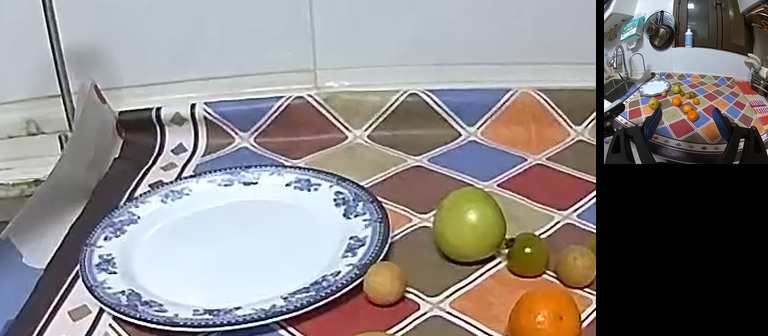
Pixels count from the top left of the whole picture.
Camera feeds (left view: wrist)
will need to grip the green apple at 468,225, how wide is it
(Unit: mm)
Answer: 49 mm
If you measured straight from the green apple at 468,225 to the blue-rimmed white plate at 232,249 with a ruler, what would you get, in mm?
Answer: 166 mm
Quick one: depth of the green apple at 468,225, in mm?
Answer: 411 mm
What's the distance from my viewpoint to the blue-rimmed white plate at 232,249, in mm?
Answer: 460 mm
